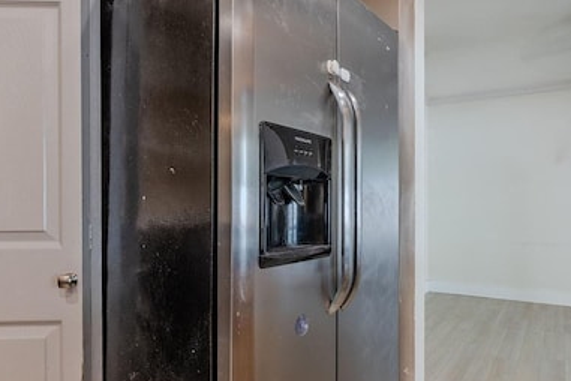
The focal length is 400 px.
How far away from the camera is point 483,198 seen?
15.1ft

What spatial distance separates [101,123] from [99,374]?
68 cm

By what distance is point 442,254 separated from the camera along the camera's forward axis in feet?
16.2

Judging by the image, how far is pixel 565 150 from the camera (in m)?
4.07

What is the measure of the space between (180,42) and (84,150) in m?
0.40

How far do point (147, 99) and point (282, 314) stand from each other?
2.07ft

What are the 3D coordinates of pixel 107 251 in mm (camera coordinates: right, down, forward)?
(-473, 170, 1151)

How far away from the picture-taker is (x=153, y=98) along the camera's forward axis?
1050 millimetres

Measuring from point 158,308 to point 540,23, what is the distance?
328cm

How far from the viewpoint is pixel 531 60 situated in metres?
3.54

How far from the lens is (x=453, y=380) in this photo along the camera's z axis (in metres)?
2.41

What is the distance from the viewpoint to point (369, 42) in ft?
4.37

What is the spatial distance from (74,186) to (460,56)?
11.5 feet

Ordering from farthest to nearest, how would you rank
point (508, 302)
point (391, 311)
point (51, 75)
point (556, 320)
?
point (508, 302) → point (556, 320) → point (391, 311) → point (51, 75)

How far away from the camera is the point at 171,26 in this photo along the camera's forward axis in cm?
101

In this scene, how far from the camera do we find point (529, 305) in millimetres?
4098

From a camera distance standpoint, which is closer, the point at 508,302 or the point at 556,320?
the point at 556,320

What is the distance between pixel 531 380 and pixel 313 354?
2155 millimetres

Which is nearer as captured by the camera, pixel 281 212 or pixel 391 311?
pixel 281 212

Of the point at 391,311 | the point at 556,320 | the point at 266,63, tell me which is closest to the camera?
the point at 266,63

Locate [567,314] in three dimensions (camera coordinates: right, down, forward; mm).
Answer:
(2955, 1296, 3692)

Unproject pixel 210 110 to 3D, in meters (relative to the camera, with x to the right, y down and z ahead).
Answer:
(-0.16, -0.17, 0.91)
